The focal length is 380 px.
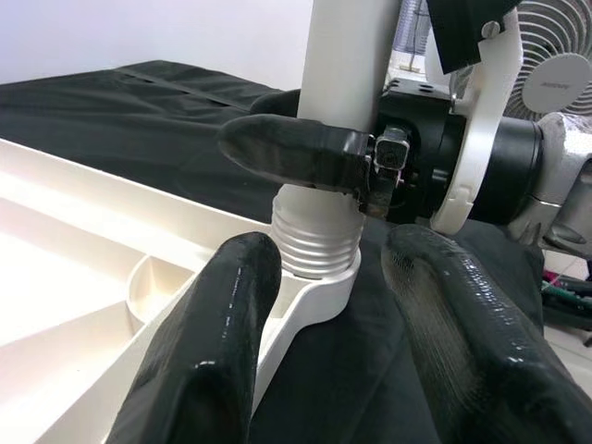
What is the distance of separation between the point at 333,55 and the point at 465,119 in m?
0.059

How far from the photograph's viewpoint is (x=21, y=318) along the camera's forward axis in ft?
0.698

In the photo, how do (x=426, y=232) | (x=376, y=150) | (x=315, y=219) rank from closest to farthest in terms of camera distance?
(x=426, y=232) → (x=376, y=150) → (x=315, y=219)

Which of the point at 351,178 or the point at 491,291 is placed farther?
the point at 351,178

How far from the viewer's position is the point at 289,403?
0.190 m

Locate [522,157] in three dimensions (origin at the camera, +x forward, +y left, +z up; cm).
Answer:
(14.8, -8.8, 2.4)

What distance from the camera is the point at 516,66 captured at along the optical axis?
0.416 ft

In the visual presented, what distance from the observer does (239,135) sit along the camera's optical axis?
152 mm

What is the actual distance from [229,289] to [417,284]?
38 mm

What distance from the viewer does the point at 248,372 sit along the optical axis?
6.3cm

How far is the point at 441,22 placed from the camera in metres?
0.126

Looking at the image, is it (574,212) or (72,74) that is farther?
(72,74)

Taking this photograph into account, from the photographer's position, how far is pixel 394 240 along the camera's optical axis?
93 mm

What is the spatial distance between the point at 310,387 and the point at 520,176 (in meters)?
0.141

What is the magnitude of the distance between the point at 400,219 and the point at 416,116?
4.3cm

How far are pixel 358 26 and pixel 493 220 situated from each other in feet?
0.327

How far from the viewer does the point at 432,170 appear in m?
0.148

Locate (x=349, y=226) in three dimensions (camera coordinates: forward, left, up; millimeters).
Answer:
(205, -28, -3)

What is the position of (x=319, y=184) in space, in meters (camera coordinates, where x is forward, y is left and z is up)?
(0.147, -0.008, 0.014)

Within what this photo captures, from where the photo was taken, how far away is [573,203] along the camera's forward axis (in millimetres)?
145

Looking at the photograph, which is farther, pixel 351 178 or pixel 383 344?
pixel 383 344

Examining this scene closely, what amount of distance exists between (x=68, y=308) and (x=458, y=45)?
0.773 feet

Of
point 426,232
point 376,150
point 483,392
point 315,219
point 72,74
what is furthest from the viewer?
point 72,74
